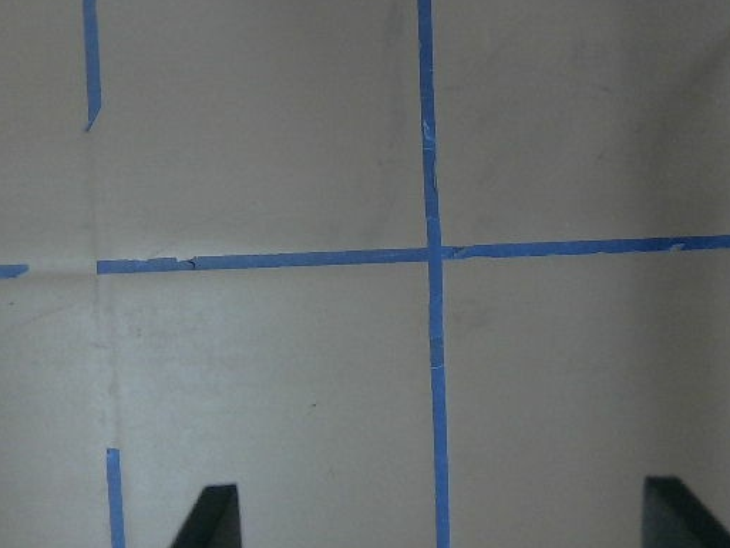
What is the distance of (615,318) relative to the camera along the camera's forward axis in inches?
19.10

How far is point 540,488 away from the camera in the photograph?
0.50m

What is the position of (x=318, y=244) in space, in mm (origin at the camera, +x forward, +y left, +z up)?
(490, 35, 22)

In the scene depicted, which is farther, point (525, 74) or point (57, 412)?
point (57, 412)

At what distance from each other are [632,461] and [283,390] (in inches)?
10.49

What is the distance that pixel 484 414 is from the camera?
0.49 m

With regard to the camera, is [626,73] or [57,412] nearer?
[626,73]

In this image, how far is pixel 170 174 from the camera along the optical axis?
490mm

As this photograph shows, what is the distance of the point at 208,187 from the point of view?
1.607 feet

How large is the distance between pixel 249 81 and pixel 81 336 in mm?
227

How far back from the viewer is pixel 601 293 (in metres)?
0.48

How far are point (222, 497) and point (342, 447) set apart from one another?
369 mm

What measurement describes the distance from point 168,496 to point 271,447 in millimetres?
86

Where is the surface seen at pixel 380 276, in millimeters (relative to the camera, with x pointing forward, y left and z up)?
(490, -12, -2)

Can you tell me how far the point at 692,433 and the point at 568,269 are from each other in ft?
0.51

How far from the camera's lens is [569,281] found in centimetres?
48.4

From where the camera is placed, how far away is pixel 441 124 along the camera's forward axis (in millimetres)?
479

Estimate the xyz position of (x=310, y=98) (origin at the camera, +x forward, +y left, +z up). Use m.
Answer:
(0.481, 0.039, 0.128)

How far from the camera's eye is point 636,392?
489 mm

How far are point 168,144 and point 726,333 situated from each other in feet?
1.43
